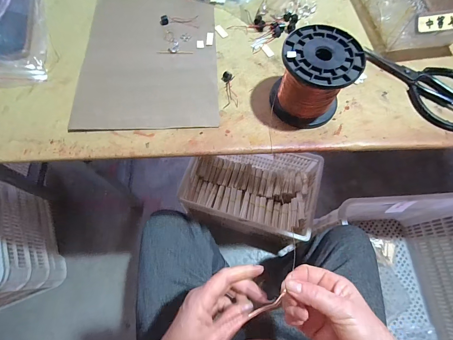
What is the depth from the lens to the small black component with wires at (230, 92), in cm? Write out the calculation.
Edges: (225, 70), (228, 106)
Real span parallel to the image plane ≈ 5.3 cm
Span in the image = sqrt((228 - 225)^2 + (106 - 70)^2) = 36 px
Focal length ≈ 260 px
Distance = focal length * real span / span in the image = 260 * 5.3 / 36 = 38.3 cm
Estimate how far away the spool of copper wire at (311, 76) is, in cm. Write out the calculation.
Edges: (343, 30), (282, 120)
Real span parallel to the image plane ≈ 14.6 cm
Span in the image = sqrt((343 - 282)^2 + (120 - 30)^2) = 109 px
Distance = focal length * real span / span in the image = 260 * 14.6 / 109 = 34.8 cm
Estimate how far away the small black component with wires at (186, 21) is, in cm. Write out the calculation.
Edges: (160, 24), (197, 25)
Real span parallel to the image plane ≈ 6.3 cm
Span in the image = sqrt((197 - 160)^2 + (25 - 24)^2) = 37 px
Distance = focal length * real span / span in the image = 260 * 6.3 / 37 = 44.3 cm
